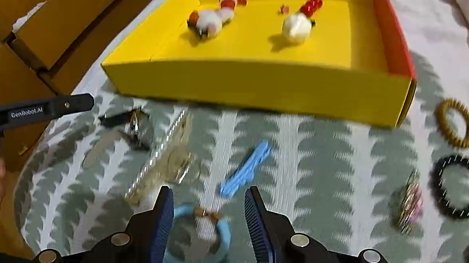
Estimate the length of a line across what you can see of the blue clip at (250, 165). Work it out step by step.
Physical size: about 5.9 cm
Opposite edges: (222, 197), (270, 144)
Size in pixels = sqrt((270 - 222)^2 + (197 - 144)^2) = 72 px
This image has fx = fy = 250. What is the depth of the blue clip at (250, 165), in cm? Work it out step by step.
Depth = focal length * physical size / size in pixels = 250 * 5.9 / 72 = 20.5 cm
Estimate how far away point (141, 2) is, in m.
1.182
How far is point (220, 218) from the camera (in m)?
0.193
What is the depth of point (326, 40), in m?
0.255
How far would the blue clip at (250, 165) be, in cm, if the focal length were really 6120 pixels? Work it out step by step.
Depth = focal length * physical size / size in pixels = 6120 * 5.9 / 72 = 501.5 cm
